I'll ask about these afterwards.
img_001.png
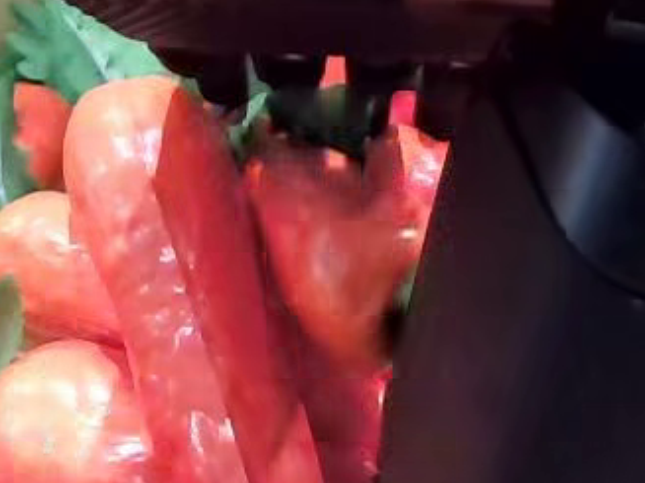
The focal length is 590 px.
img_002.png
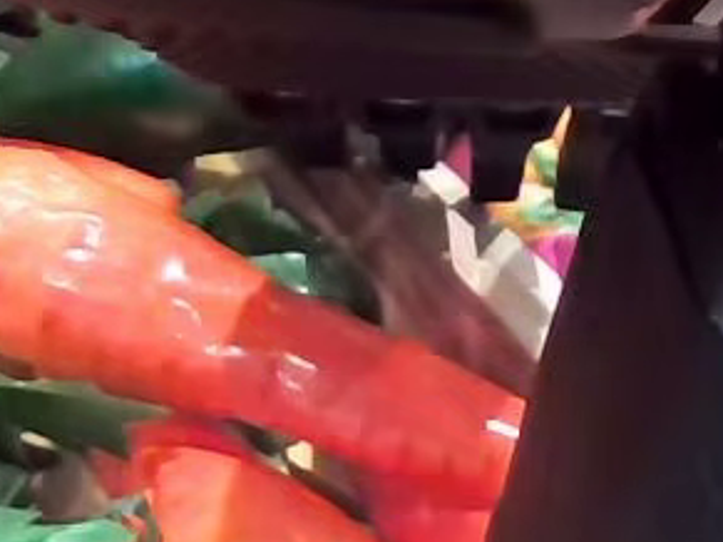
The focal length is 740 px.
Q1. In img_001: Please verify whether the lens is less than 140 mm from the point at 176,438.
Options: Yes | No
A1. Yes

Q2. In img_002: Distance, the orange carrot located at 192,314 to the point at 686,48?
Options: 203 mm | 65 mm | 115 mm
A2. 115 mm

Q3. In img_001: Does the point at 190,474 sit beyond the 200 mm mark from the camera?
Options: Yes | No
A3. No

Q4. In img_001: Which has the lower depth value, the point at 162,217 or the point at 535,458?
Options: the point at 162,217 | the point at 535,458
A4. the point at 535,458

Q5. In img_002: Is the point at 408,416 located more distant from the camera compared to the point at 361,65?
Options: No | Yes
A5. Yes

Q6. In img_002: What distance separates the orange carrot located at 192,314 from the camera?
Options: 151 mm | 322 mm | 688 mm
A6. 151 mm

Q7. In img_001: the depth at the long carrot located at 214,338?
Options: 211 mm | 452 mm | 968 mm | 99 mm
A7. 99 mm

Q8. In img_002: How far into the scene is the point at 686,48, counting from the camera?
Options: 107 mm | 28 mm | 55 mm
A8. 55 mm

